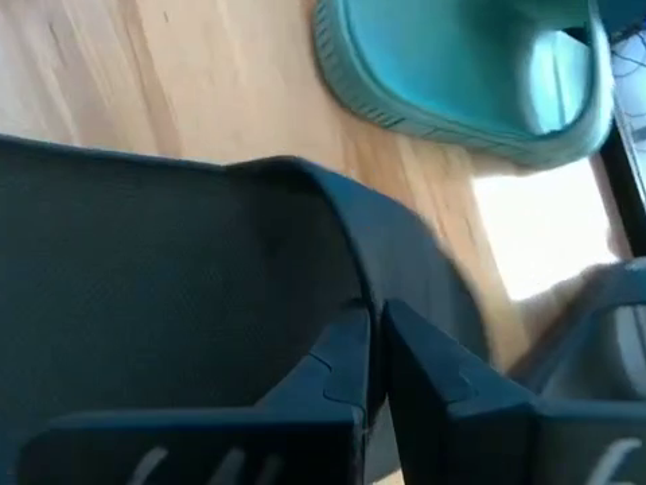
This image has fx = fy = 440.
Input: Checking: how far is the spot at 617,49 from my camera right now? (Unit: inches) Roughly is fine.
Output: 98 inches
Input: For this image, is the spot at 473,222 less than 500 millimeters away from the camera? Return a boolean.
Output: true
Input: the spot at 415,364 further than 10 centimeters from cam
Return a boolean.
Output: false
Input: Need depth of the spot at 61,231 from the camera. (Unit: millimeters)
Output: 138 millimeters
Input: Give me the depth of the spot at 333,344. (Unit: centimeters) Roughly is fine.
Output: 8 centimeters
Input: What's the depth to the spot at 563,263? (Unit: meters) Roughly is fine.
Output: 0.31 meters
